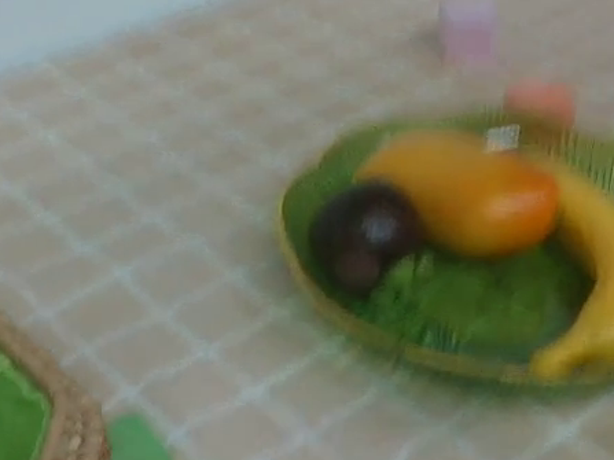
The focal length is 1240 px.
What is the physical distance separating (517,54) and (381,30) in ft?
0.353

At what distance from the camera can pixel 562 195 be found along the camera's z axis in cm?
70.3

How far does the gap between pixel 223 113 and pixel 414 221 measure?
242 millimetres

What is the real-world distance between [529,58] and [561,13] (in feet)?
0.290

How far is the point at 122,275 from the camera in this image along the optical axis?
70.1 cm

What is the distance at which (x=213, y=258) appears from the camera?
71.7 centimetres

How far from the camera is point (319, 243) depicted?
657 millimetres

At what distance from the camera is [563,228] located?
0.697 m

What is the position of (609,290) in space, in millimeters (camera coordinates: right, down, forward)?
(157, 31, 646)

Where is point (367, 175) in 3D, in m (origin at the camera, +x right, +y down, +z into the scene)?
(0.035, -0.032, 0.723)

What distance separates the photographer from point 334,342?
0.658 meters

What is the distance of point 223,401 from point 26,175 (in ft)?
0.807

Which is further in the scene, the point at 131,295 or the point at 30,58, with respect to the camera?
the point at 30,58

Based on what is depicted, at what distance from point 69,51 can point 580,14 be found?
40.9 cm

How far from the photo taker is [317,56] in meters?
0.929

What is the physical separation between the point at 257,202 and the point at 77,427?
35.2cm

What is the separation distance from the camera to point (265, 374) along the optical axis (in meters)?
0.637

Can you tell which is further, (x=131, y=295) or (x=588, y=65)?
(x=588, y=65)

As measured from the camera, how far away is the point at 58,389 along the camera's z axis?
434 mm

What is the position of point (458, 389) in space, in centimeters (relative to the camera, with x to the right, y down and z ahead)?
(7.6, 8.0, 63.0)
